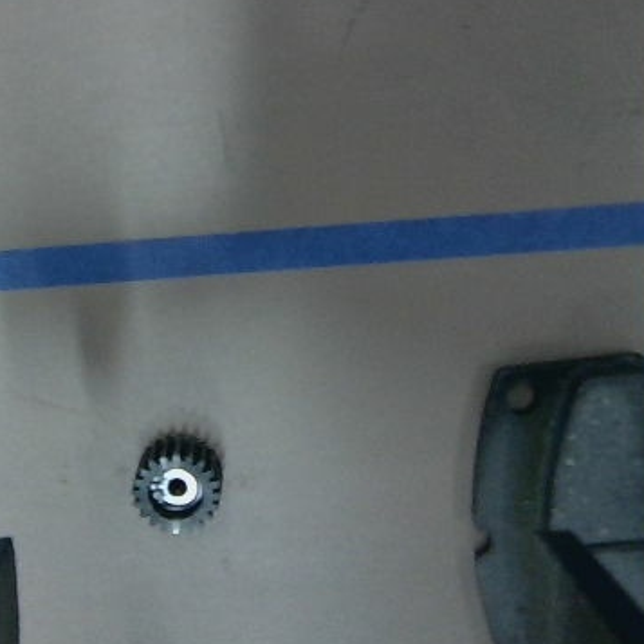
Robot, how far are your fingertips from the small black bearing gear in cm? Number only.
4.7
